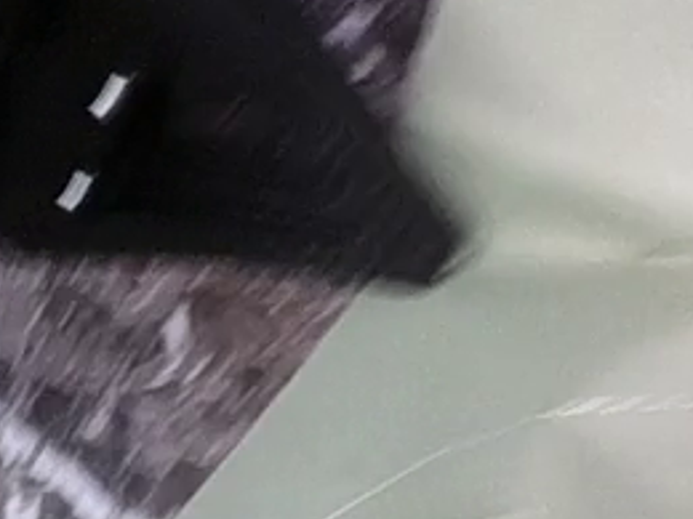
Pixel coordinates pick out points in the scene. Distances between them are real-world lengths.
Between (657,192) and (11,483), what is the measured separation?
14.6 centimetres

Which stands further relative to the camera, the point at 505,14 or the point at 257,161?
the point at 505,14

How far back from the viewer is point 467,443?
0.15 m

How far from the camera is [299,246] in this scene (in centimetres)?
16.1

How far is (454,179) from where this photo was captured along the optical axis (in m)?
0.17

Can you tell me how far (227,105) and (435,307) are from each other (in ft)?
0.18

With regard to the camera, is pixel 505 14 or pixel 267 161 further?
pixel 505 14

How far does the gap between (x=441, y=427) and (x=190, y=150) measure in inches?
2.52

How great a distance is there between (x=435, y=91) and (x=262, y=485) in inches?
3.23

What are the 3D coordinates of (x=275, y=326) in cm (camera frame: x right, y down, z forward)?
(-1.4, 1.3, 18.1)

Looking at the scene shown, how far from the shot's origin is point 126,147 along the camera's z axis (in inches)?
5.88

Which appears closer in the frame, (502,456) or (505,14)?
(502,456)

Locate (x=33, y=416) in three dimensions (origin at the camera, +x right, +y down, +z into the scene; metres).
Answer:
(-0.070, 0.035, 0.193)

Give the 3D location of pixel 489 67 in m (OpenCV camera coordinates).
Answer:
(0.028, -0.037, 0.174)

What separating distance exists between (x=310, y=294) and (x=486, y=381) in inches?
1.67

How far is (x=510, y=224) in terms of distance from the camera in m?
0.17

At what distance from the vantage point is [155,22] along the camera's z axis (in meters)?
0.13

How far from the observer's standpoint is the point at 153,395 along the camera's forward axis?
184mm

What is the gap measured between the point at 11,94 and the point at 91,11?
2.1 centimetres

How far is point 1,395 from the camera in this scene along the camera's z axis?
198 mm

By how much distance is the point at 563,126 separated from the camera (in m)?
0.16
